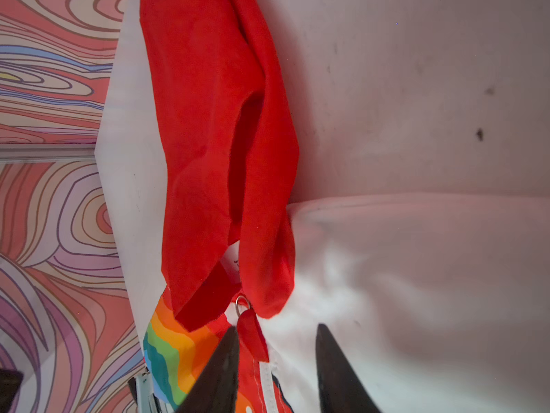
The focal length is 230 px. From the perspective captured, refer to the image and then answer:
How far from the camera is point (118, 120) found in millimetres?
433

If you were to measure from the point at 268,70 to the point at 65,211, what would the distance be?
76.2 cm

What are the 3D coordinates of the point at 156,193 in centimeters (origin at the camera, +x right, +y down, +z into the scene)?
(-16.8, -1.7, 33.3)

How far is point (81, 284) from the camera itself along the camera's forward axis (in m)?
0.62

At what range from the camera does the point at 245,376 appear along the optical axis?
196 millimetres

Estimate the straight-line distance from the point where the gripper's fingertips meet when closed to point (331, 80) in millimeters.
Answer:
110

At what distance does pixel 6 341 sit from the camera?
0.53 meters

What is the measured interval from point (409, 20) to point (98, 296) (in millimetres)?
819

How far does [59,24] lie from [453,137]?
49.8 centimetres

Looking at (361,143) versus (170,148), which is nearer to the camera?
(361,143)

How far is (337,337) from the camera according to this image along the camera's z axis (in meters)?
0.13

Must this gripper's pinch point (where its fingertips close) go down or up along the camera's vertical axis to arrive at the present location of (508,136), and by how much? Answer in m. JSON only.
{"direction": "up", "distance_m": 0.071}

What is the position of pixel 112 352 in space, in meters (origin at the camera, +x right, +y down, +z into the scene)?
(-0.436, 0.366, 0.633)

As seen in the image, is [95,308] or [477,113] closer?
[477,113]

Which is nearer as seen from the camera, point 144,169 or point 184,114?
point 184,114

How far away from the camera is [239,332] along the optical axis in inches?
7.54

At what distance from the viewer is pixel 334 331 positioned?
0.13 m

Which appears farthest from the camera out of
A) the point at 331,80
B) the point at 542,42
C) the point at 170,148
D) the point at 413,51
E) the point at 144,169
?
the point at 144,169

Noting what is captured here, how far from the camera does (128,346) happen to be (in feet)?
2.15

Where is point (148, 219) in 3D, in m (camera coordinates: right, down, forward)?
(-0.206, 0.019, 0.383)

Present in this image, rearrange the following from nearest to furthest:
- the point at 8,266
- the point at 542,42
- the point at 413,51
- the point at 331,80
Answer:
the point at 542,42 < the point at 413,51 < the point at 331,80 < the point at 8,266

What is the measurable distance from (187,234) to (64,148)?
699mm

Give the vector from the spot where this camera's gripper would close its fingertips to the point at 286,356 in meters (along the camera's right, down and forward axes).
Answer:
(0.005, 0.047, 0.067)

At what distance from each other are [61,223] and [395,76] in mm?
811

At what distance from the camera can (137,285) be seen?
0.52 meters

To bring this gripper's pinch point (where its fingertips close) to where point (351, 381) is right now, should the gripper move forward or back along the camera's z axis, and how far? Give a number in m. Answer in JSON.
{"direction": "back", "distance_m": 0.031}

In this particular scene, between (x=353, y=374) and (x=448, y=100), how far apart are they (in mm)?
90
